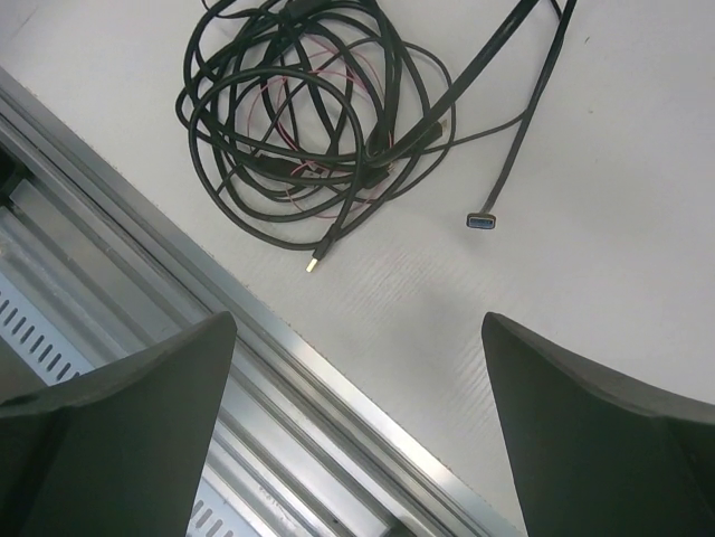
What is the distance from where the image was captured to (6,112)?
375 mm

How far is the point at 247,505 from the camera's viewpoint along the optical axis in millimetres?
317

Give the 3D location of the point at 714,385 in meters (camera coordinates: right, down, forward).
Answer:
(0.243, 0.080, 0.293)

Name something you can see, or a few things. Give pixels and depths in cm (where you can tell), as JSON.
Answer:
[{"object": "metal rail", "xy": [134, 257], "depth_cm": 34.7}, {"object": "black cables", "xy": [303, 112]}, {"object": "flat plug", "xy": [483, 219], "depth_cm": 22.1}]

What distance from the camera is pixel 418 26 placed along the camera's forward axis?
33.5cm

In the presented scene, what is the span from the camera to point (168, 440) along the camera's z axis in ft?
0.324

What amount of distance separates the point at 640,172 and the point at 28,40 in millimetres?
515

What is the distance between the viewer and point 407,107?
33.0 centimetres

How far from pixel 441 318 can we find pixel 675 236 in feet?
0.570

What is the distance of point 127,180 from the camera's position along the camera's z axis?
1.163 feet

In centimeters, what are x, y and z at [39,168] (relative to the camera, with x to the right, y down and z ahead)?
(-27.4, -8.6, 36.6)

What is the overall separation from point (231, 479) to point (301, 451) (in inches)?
2.25

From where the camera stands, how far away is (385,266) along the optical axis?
12.70 inches

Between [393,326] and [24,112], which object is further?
[24,112]

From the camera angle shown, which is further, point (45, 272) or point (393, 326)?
point (45, 272)

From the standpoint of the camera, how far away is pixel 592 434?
78 millimetres

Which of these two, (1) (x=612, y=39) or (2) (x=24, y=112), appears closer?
(1) (x=612, y=39)

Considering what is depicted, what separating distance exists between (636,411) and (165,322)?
13.21 inches
